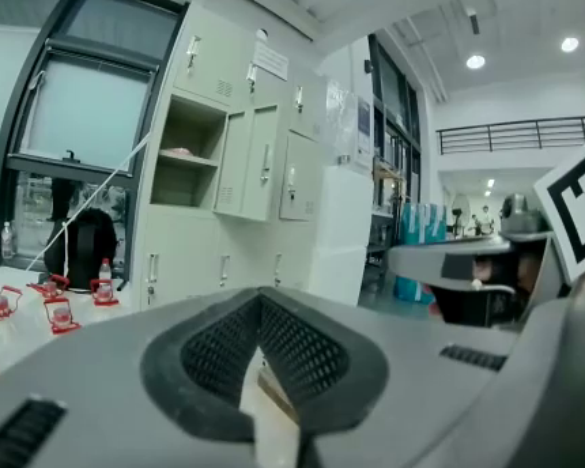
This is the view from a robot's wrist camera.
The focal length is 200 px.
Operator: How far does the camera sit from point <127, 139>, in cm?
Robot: Roughly 97.2 cm.
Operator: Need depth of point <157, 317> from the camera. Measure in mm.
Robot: 74 mm, roughly.
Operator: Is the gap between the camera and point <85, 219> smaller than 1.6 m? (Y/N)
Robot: Y
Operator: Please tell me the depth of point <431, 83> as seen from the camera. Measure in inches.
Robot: Estimated at 160.4 in.
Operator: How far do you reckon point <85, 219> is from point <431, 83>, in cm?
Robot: 701.0 cm
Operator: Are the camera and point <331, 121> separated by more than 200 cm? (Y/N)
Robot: N
